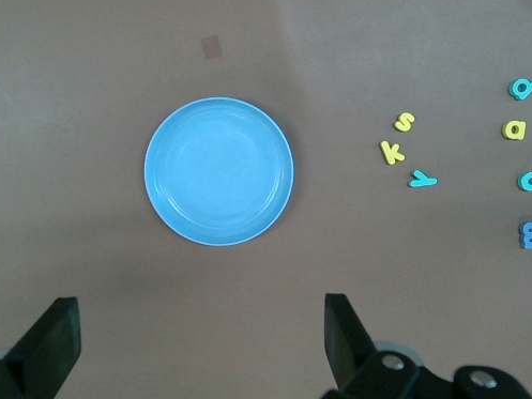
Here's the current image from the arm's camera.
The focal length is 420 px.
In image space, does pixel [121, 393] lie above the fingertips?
No.

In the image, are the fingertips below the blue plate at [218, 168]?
Yes.

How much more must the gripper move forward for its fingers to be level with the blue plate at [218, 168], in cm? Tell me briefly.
Close to 40.2 cm.

